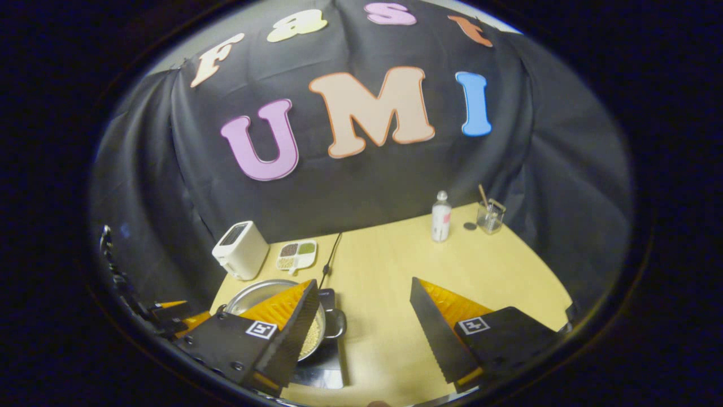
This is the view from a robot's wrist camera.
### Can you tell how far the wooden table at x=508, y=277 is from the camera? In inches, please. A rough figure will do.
14 in

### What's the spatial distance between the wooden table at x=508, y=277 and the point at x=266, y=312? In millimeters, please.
576 mm

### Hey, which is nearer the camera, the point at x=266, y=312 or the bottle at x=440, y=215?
the point at x=266, y=312

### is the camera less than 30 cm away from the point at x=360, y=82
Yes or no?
no

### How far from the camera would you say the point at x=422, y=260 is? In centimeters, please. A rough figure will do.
52 cm

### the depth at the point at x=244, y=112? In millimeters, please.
426 mm

